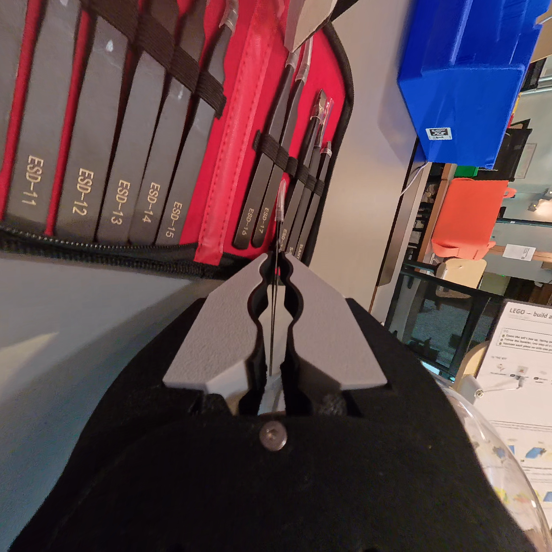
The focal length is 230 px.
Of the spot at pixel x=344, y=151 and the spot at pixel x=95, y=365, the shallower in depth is the spot at pixel x=95, y=365.
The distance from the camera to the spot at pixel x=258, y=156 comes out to 5.0in.
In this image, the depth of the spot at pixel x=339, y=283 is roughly 11.2in.
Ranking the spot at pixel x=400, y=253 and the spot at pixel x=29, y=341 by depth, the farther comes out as the spot at pixel x=400, y=253.
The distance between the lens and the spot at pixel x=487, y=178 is 81.9in.
